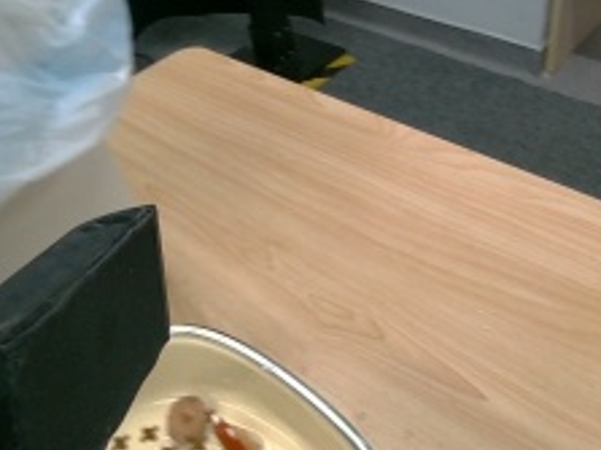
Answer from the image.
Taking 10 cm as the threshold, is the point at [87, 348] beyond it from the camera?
no
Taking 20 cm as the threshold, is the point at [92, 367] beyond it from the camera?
no
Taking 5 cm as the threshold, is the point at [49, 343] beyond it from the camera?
yes
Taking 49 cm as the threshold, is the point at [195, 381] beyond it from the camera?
no
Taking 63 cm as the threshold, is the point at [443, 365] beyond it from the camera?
no
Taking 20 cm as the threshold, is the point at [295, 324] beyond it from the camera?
yes
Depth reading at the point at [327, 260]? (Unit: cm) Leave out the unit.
42.1
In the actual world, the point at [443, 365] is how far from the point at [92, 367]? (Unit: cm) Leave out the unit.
30.2
